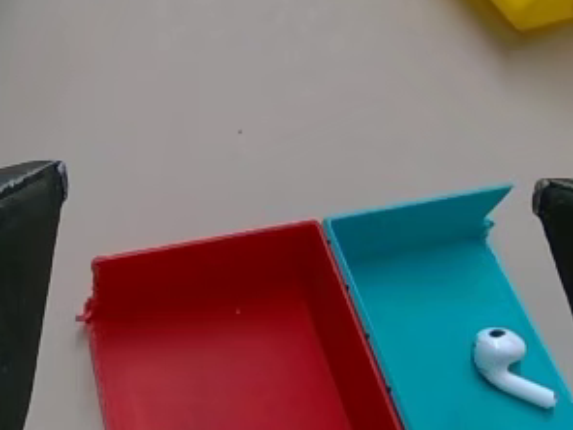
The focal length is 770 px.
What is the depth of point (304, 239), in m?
0.23
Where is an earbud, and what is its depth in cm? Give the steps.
Position in the image: (500, 347)
Edges: (485, 330), (528, 401)
Size in pixels = √((528 - 485)² + (401 - 330)²) = 83 px
True size ≈ 2.5 cm
Depth = focal length · true size / size in pixels = 770 · 2.5 / 83 = 23.2 cm
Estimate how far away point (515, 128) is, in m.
0.32
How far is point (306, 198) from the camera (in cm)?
28.2
